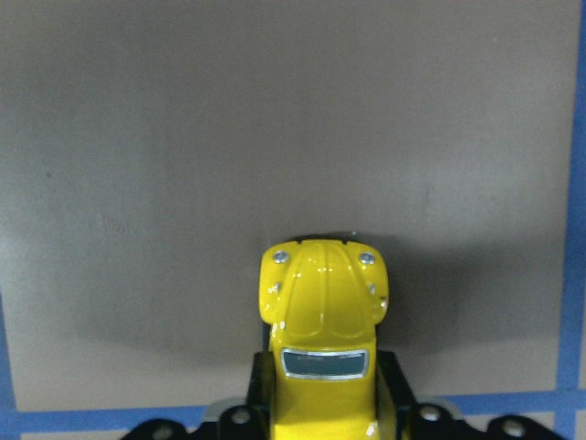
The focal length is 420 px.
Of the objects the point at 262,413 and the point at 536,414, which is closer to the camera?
the point at 262,413

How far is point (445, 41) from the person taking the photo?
166 mm

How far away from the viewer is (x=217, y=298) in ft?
0.58

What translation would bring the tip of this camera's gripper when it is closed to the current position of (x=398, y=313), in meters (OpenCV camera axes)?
(0.031, -0.019, 0.020)

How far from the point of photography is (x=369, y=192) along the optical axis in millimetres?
173

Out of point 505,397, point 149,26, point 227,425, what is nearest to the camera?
point 227,425

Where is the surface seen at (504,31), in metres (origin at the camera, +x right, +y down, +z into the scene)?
(0.082, -0.074, 0.166)

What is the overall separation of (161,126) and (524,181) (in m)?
0.15

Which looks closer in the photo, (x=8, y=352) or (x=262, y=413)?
(x=262, y=413)

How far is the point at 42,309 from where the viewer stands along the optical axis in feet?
0.57

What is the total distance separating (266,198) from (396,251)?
58 mm

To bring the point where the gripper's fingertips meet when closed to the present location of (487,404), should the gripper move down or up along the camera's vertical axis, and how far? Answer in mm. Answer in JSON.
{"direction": "down", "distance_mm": 24}

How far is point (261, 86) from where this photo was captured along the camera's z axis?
0.17 m

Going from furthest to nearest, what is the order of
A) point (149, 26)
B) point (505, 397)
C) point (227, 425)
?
1. point (505, 397)
2. point (149, 26)
3. point (227, 425)

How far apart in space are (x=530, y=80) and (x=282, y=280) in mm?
127

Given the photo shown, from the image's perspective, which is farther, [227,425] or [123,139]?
[123,139]

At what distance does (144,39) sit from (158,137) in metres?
0.04

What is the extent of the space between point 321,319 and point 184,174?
78 mm

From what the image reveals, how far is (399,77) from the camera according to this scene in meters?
0.17

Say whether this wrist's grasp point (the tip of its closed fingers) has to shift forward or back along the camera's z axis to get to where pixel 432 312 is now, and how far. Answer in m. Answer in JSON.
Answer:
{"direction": "forward", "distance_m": 0.020}

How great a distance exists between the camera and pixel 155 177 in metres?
0.17

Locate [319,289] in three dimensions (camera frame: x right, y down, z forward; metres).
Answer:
(0.008, 0.024, 0.148)

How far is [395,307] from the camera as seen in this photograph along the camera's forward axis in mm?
180

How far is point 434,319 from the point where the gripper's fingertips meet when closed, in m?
0.05

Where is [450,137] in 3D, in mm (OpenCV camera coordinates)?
(62, -33, 171)

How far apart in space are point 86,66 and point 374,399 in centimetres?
16.2

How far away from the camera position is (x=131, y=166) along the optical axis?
168 mm
